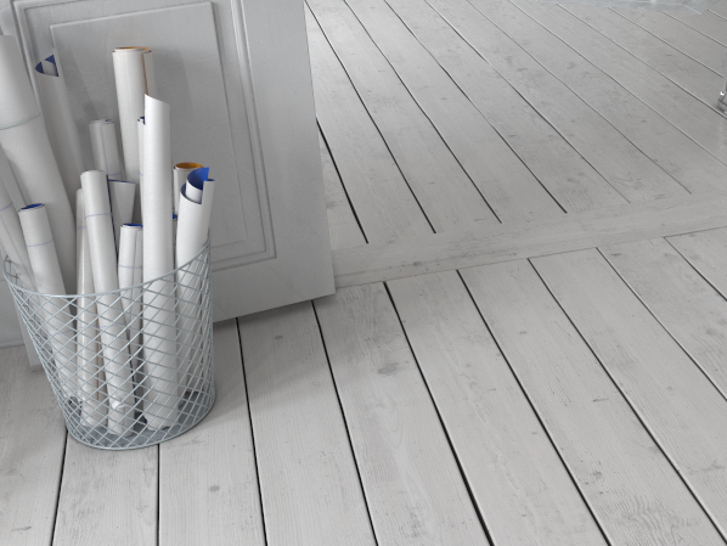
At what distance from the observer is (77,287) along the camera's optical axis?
2.02m

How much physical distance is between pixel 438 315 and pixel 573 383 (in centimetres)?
39

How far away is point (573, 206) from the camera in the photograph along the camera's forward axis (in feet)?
9.21

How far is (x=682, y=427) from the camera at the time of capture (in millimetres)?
1932

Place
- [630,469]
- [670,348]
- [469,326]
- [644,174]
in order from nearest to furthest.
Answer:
1. [630,469]
2. [670,348]
3. [469,326]
4. [644,174]

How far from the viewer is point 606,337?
7.29ft

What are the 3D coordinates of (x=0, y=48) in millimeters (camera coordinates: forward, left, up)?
(1880, 628, 390)

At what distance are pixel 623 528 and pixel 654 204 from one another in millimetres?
1246

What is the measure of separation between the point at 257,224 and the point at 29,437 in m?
0.62

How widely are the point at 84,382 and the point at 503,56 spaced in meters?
2.55

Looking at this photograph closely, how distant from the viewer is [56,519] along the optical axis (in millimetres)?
1868

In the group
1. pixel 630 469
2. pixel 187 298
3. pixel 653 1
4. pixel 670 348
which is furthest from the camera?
pixel 653 1

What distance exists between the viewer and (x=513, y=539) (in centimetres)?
172

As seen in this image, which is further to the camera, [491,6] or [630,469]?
[491,6]

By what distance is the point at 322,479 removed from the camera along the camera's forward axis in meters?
1.90

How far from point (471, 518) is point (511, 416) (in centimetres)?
29

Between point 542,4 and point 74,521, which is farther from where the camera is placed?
point 542,4

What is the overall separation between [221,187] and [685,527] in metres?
1.13

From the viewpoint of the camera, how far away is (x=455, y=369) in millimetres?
2170

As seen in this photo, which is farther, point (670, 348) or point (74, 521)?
point (670, 348)

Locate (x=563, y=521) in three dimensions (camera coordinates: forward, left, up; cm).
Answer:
(174, -32, -40)

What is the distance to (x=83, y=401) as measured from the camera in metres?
1.98

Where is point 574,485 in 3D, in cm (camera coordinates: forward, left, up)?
(182, -36, -36)
